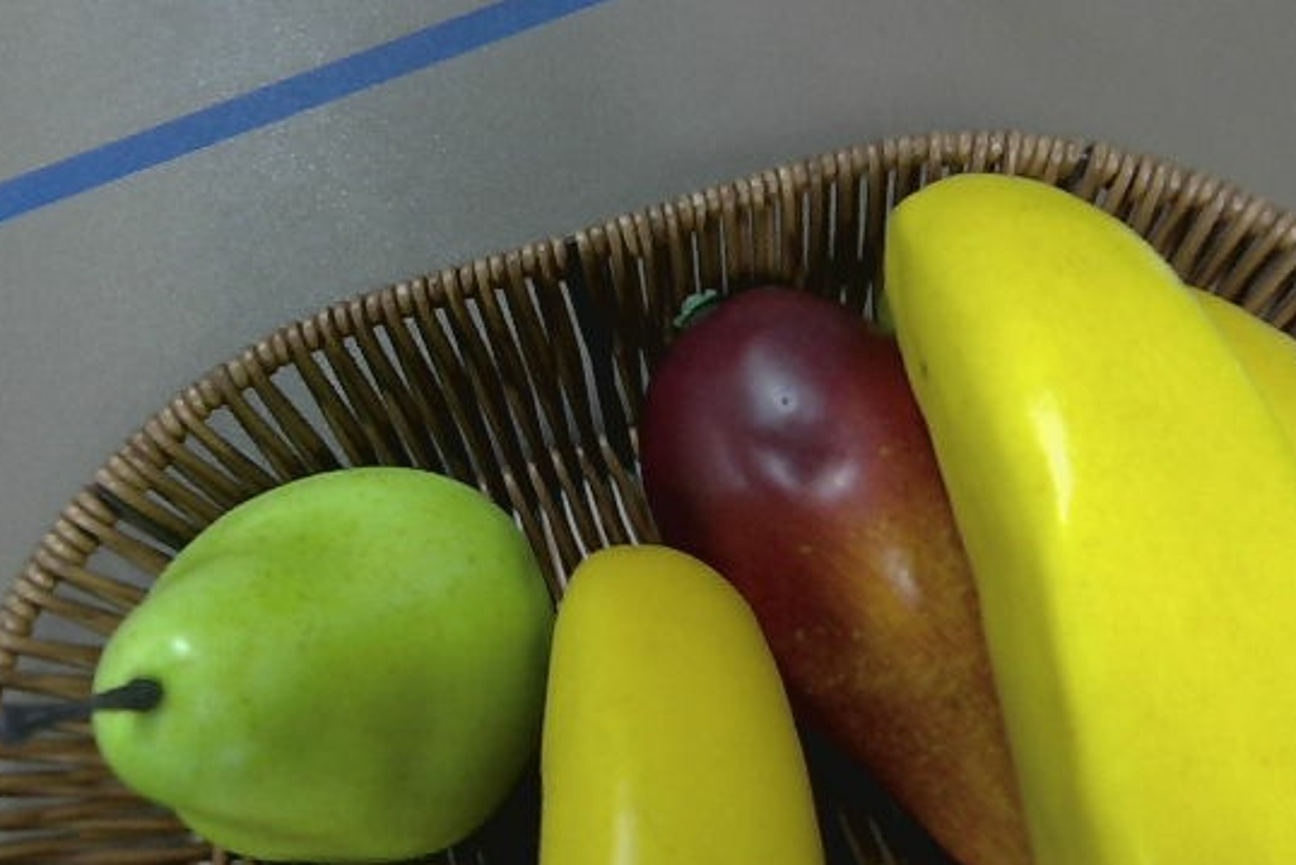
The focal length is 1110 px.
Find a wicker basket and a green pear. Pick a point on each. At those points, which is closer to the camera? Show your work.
Wicker basket: at (413, 360), depth ≈ 22.6 cm
Green pear: at (328, 654), depth ≈ 16.7 cm
Depths: 16.7 < 22.6
Answer: green pear
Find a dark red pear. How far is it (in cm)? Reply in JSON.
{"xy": [822, 507], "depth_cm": 18.4}
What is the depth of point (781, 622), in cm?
19.0
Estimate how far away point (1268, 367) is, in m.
0.16
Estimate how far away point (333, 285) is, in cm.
26.8
